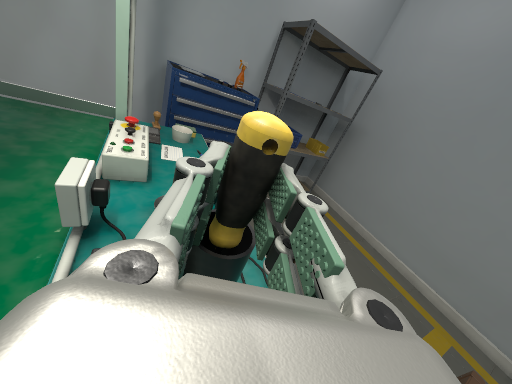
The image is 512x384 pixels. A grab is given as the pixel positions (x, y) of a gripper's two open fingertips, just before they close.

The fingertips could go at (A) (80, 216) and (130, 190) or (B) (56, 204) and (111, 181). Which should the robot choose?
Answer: B

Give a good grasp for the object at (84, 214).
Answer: [[53, 186], [117, 183]]

